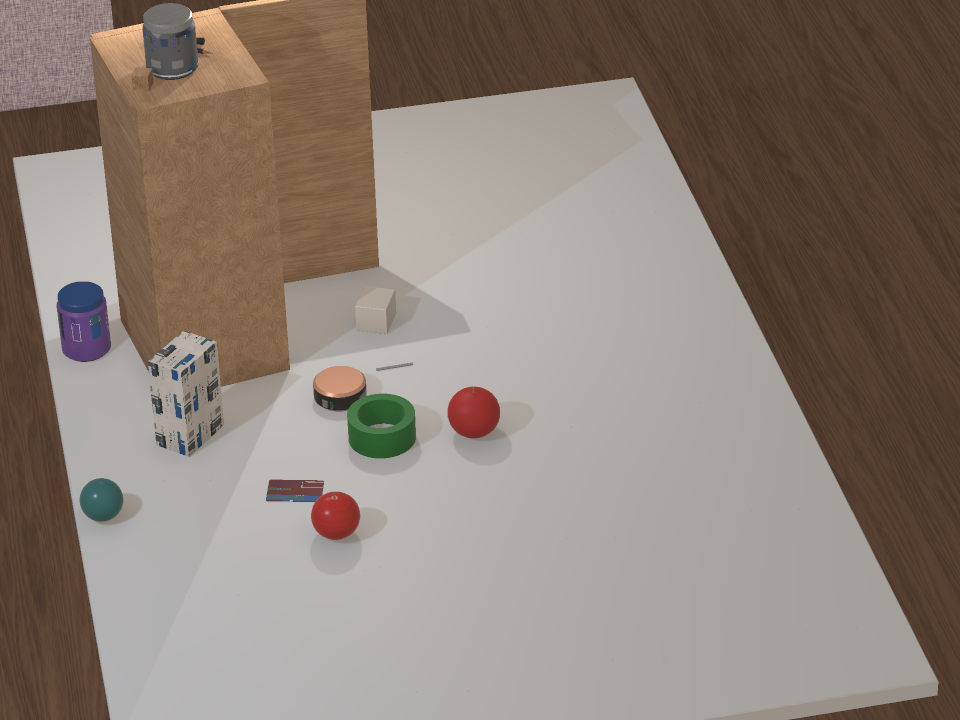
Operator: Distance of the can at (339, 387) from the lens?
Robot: Its depth is about 5.01 meters.
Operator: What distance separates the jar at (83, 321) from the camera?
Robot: The camera is 5.09 meters from the jar at (83, 321).
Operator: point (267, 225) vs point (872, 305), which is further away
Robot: The farther one is point (872, 305).
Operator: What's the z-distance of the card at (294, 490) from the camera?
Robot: Depth: 4.85 meters.
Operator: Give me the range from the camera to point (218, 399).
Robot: It's 4.95 meters away.
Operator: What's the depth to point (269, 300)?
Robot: Approximately 5.02 meters.
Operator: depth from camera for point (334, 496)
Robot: Roughly 4.72 meters.
